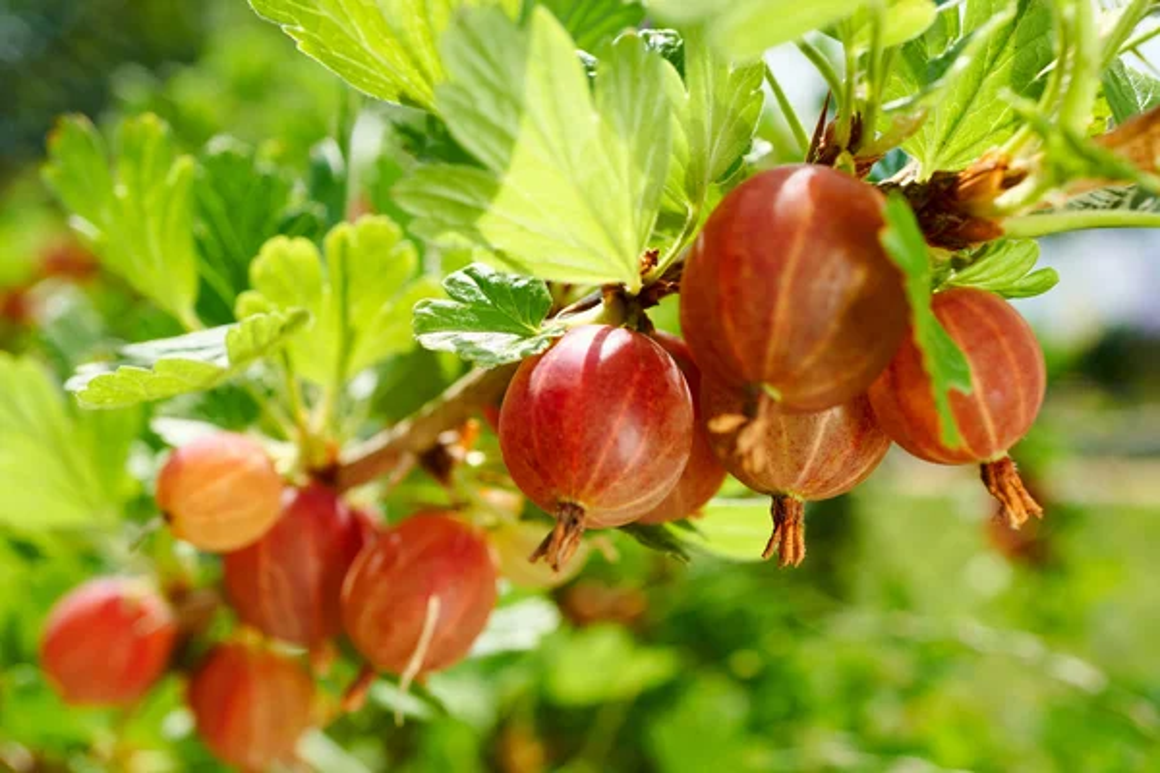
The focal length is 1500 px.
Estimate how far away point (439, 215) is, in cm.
12.9
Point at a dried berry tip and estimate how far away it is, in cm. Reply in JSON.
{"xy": [1010, 491], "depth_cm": 13.0}
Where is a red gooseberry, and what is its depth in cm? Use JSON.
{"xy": [596, 431], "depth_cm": 12.6}
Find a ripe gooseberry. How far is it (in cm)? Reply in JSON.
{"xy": [795, 288], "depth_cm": 11.6}
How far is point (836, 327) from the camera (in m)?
0.116
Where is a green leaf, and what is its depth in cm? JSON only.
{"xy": [548, 151], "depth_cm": 12.4}
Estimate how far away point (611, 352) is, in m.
0.128
